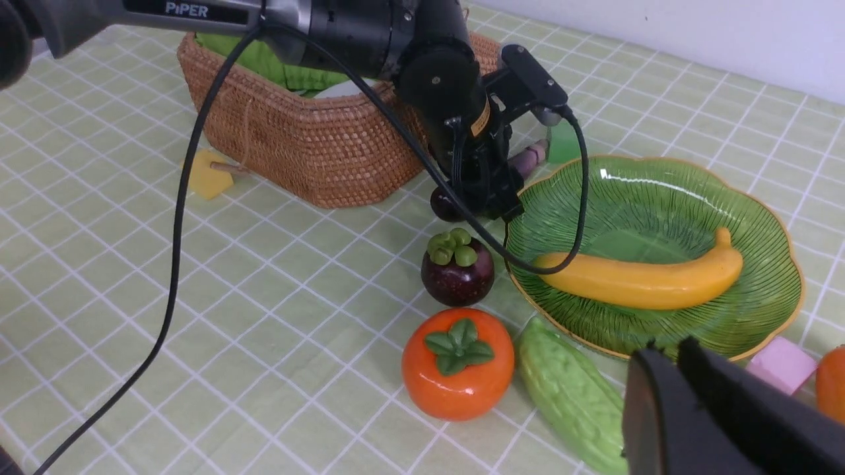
[request] Held up as a printed transparency and seen from its printed side, which side of the banana would the orange persimmon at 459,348 be on, right or left?
[reply] left
[request] Which half of the photo, right or left, would you crop off to get rid of the banana?
[reply] right
[request] Suppose you stand behind the camera facing the same way. Which shoulder, left or right, is the green plate at 661,203 farther from?
[reply] left
